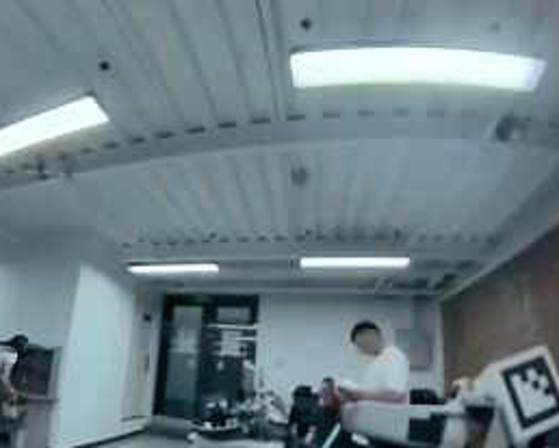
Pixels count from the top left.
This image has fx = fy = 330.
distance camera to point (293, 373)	15.9 feet
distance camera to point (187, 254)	14.4 feet
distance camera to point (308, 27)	6.1 feet
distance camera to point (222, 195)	11.4 feet
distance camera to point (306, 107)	8.0 feet
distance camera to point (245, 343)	16.2 feet
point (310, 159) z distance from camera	9.8 feet
